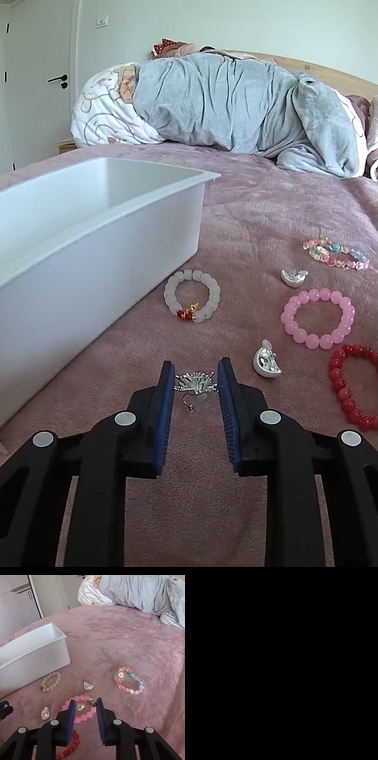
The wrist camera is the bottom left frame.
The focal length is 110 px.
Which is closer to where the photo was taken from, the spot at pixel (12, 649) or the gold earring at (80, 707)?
I'd say the gold earring at (80, 707).
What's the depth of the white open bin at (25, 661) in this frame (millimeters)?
Roughly 234 millimeters.
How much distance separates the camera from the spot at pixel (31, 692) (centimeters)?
It's 25.2 centimeters away.
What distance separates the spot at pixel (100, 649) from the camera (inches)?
The depth is 14.0 inches.
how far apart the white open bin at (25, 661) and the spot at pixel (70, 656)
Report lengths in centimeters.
Estimated: 15.3 centimeters.
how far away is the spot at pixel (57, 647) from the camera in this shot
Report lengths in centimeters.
That's 26.5 centimeters.
